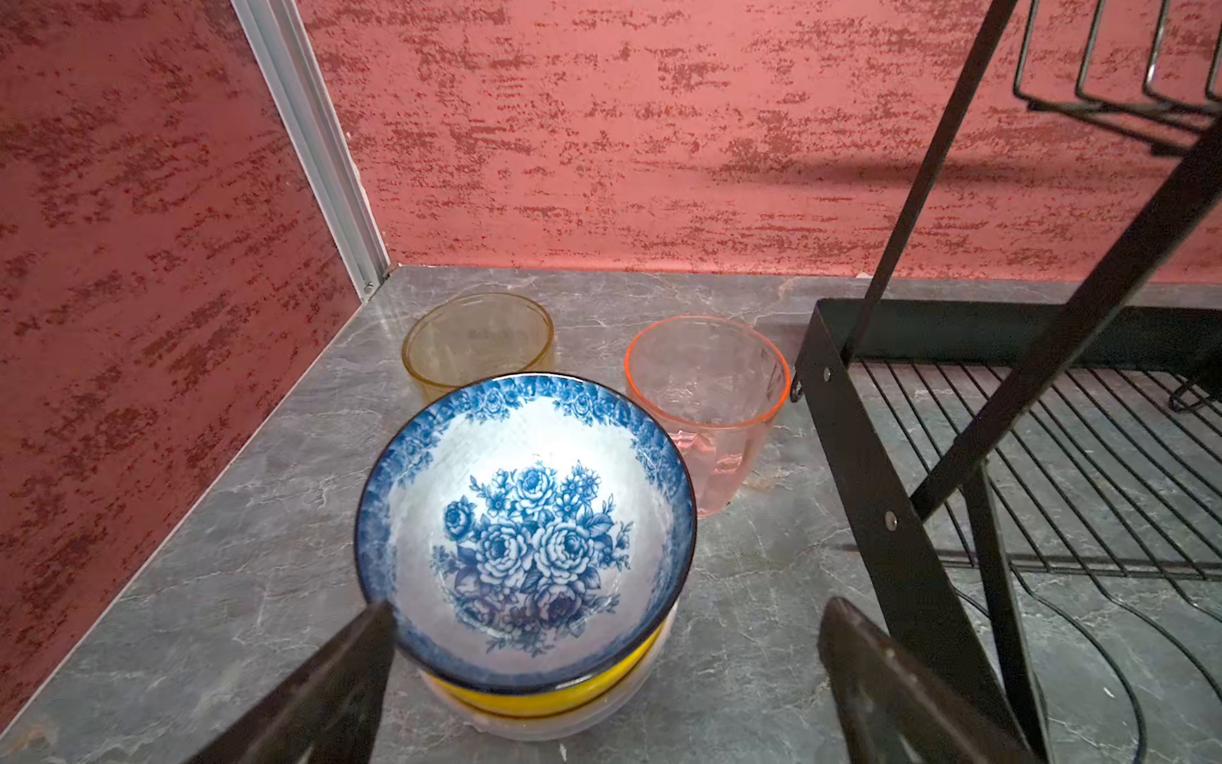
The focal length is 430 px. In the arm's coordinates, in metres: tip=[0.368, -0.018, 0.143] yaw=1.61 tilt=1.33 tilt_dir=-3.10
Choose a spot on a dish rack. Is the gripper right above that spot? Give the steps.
Dish rack: at (1109, 479)
Going straight down, the gripper lands at: (605, 690)
Error right in the image: about 0.310 m
Error up in the image: about 0.120 m
Image right, in the arm's axes = (cos(yaw), sin(yaw)) = (cos(1.61), sin(1.61)) = (-0.039, 0.999)
Image up, in the arm's axes = (-sin(yaw), cos(yaw)) = (-0.999, -0.039)
Move = error right * image right + error up * image up = 0.310 * (-0.039, 0.999) + 0.120 * (-0.999, -0.039) = (-0.132, 0.305) m
Goal = tip + move = (0.368, -0.018) + (-0.132, 0.305) = (0.236, 0.287) m
Distance to move = sqrt((-0.132)^2 + 0.305^2) = 0.332 m
Lined up (within 0.02 m)? 0.332 >= 0.02, so no
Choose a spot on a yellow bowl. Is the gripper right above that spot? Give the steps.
Yellow bowl: at (557, 701)
Going straight down, the gripper lands at: (605, 690)
Error right in the image: about -0.014 m
Error up in the image: about 0.001 m
Image right, in the arm's axes = (cos(yaw), sin(yaw)) = (cos(1.61), sin(1.61)) = (-0.039, 0.999)
Image up, in the arm's axes = (-sin(yaw), cos(yaw)) = (-0.999, -0.039)
Move = error right * image right + error up * image up = -0.014 * (-0.039, 0.999) + 0.001 * (-0.999, -0.039) = (0.000, -0.014) m
Goal = tip + move = (0.368, -0.018) + (0.000, -0.014) = (0.368, -0.032) m
Distance to move = sqrt(0.000^2 + (-0.014)^2) = 0.014 m
Lined up (within 0.02 m)? 0.014 < 0.02, so yes
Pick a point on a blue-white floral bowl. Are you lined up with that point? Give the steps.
Blue-white floral bowl: at (528, 510)
Going straight down, the gripper lands at: (605, 690)
Error right in the image: about -0.034 m
Error up in the image: about 0.076 m
Image right, in the arm's axes = (cos(yaw), sin(yaw)) = (cos(1.61), sin(1.61)) = (-0.039, 0.999)
Image up, in the arm's axes = (-sin(yaw), cos(yaw)) = (-0.999, -0.039)
Move = error right * image right + error up * image up = -0.034 * (-0.039, 0.999) + 0.076 * (-0.999, -0.039) = (-0.075, -0.037) m
Goal = tip + move = (0.368, -0.018) + (-0.075, -0.037) = (0.293, -0.055) m
Distance to move = sqrt((-0.075)^2 + (-0.037)^2) = 0.084 m
Lined up (within 0.02 m)? 0.084 >= 0.02, so no
